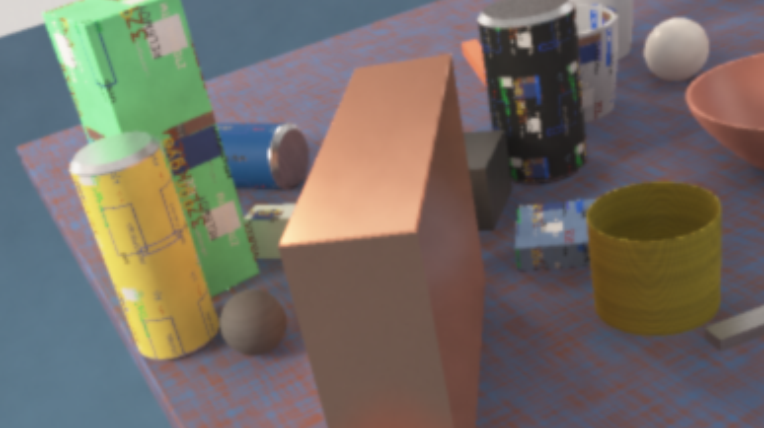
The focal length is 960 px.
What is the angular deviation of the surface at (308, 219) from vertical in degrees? around 90°
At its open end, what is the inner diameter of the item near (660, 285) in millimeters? around 66mm
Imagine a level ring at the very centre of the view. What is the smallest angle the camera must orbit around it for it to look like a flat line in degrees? around 26°
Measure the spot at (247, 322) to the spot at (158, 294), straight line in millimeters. around 57mm
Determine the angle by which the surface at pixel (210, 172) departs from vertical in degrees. around 0°
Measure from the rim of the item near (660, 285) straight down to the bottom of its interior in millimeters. around 55mm
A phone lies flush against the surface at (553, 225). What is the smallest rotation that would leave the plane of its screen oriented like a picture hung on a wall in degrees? around 90°
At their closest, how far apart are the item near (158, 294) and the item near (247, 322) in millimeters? around 15mm
